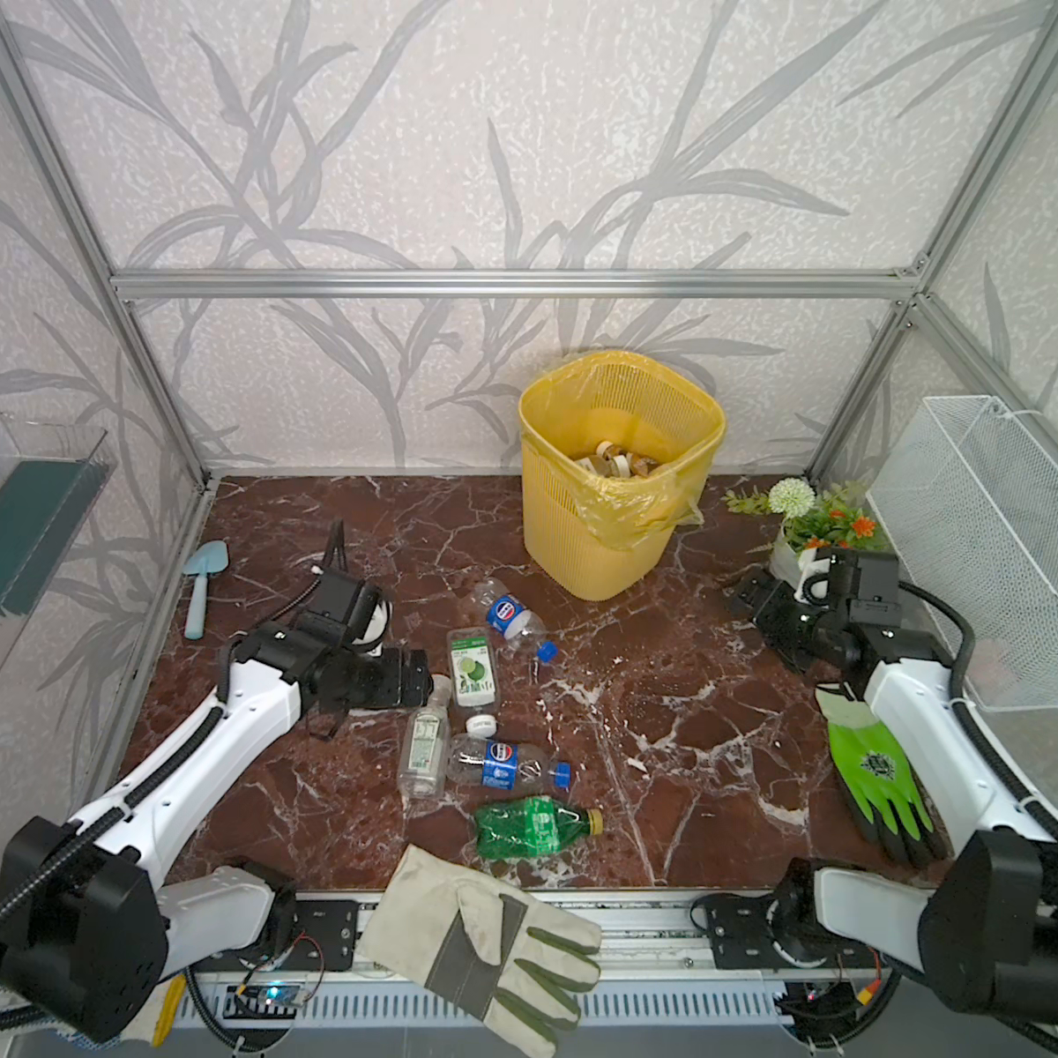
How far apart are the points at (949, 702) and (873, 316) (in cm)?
74.2
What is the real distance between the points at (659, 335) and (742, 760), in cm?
66.8
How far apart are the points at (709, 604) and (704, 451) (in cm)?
31.8
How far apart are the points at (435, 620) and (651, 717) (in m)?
0.357
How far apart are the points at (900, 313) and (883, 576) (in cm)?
56.9
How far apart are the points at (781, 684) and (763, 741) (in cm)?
9.8
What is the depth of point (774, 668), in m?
0.979
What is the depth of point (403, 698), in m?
0.728
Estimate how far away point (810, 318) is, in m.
1.048
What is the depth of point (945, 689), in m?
0.545
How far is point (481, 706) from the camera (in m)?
0.913
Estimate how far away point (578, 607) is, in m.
1.053
